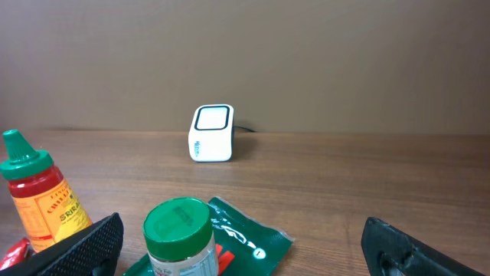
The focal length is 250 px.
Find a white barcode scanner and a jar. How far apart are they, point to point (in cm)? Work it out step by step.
White barcode scanner: at (211, 126), depth ≈ 52.4 cm
Jar: at (178, 227), depth ≈ 23.1 cm
Gap in the image plane ≈ 10.6 cm
Depth gap = 52.4 - 23.1 = 29.3 cm
Distance = √(gap in the image plane² + depth gap²) = √(10.6² + 29.3²) = 31.2 cm
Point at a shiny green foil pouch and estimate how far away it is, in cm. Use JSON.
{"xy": [253, 244], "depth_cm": 30.1}
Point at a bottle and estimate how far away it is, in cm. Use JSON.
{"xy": [53, 215], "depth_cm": 25.6}
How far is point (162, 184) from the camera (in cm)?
46.0
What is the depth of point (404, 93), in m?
0.54
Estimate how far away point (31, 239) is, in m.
0.26
